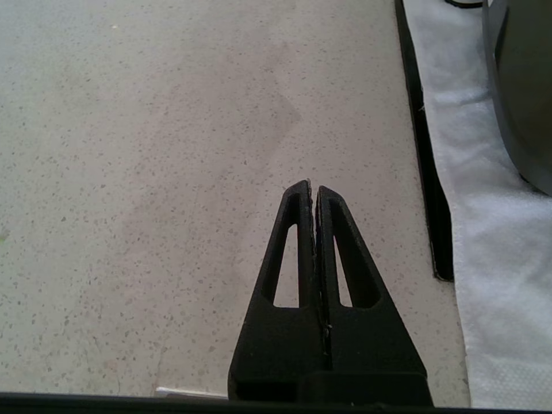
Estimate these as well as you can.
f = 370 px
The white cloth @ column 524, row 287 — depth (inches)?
About 12.0 inches from the camera.
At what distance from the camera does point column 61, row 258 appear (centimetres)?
About 32.5 centimetres from the camera.
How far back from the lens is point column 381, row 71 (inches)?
Point column 381, row 71 sits about 17.5 inches away.
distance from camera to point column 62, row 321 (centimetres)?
The depth is 30.0 centimetres.
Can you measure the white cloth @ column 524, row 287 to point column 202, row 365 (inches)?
About 10.5 inches.
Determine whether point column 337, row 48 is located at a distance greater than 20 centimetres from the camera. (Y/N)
Y
